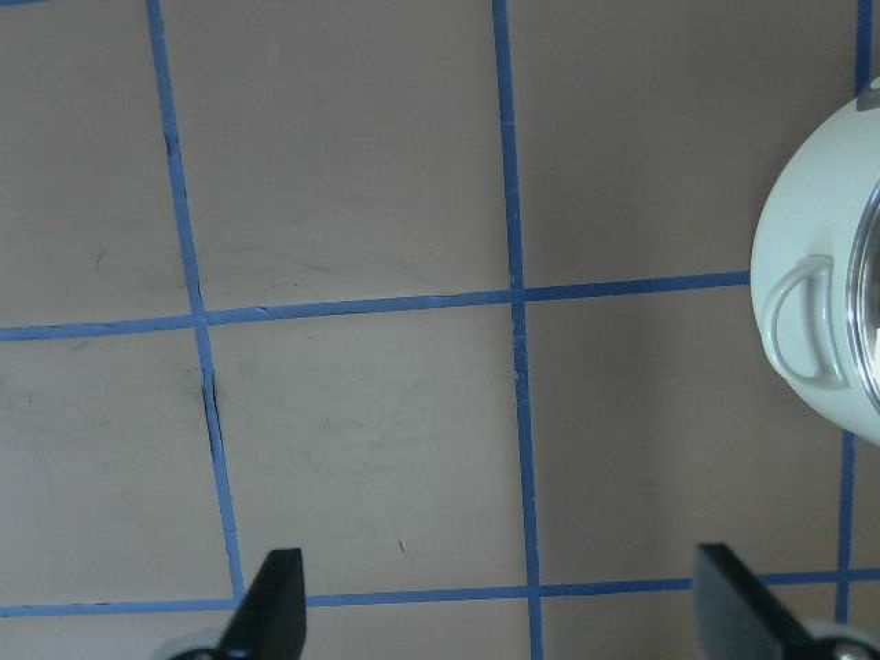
Question: Please report the left/right offset of the pot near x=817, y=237 from the gripper. In centimetres, please.
Answer: 19.2 centimeters to the right

Question: 9 centimeters forward along the gripper axis — would that still leave it short of the pot? Yes or no?
Answer: yes

Question: Give the vertical distance between the gripper's pointing direction and the pot in the hand-mounted camera view. In centimetres, please.
Answer: 8.9 centimeters up

